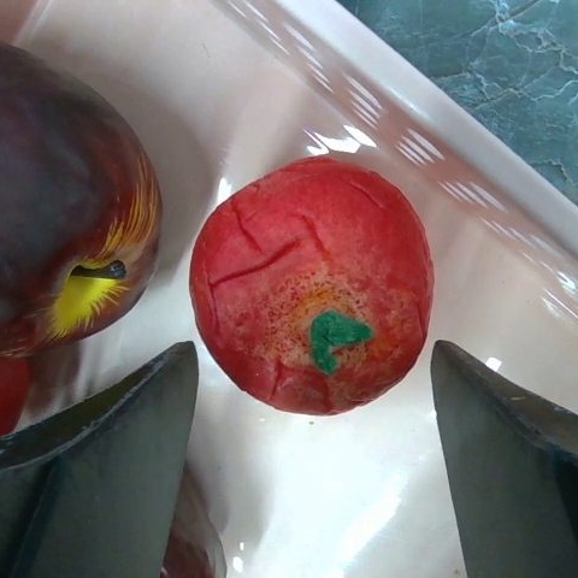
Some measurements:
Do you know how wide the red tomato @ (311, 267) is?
approximately 2.2 in
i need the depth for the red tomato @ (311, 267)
approximately 4.2 in
